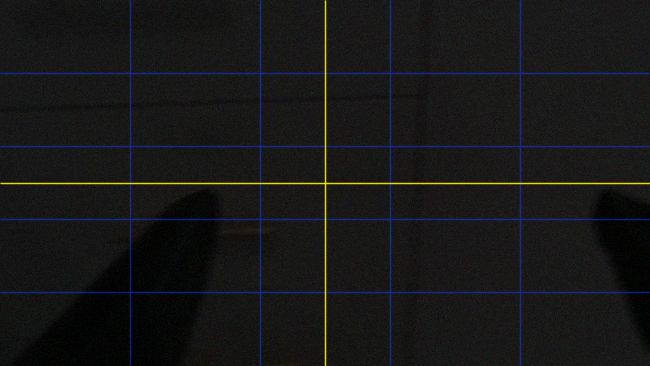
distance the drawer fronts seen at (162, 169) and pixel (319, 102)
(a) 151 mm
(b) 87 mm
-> (a)
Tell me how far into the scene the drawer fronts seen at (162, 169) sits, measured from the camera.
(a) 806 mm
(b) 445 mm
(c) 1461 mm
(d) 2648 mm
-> (b)
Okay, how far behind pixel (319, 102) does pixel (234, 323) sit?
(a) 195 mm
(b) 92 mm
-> (a)
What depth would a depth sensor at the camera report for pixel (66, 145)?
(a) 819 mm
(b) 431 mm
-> (b)
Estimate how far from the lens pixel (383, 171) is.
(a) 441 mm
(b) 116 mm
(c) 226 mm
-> (a)
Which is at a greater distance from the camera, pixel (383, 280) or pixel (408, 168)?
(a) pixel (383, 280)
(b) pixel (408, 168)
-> (a)
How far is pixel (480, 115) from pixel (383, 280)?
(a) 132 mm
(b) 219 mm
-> (b)
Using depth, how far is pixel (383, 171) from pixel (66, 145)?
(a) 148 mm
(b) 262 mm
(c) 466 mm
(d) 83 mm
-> (b)
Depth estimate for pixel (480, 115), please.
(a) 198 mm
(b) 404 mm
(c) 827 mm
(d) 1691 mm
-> (b)
